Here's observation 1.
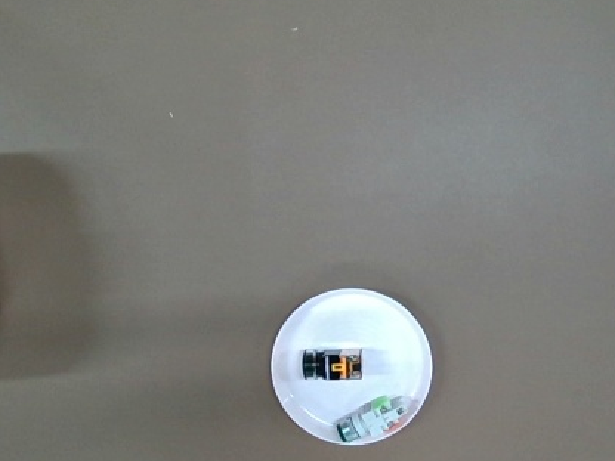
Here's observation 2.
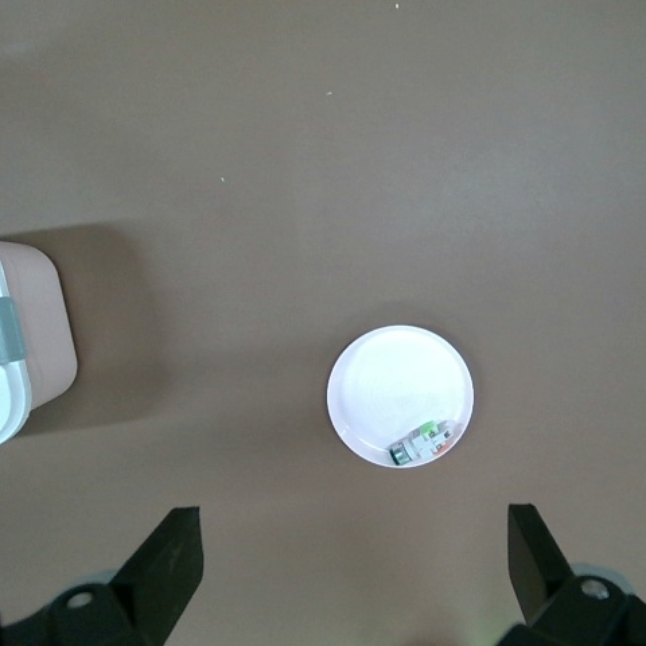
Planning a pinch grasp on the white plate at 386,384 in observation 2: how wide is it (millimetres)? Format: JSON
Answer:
{"value_mm": 188}
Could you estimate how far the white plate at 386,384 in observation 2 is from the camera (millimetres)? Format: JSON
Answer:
{"value_mm": 667}
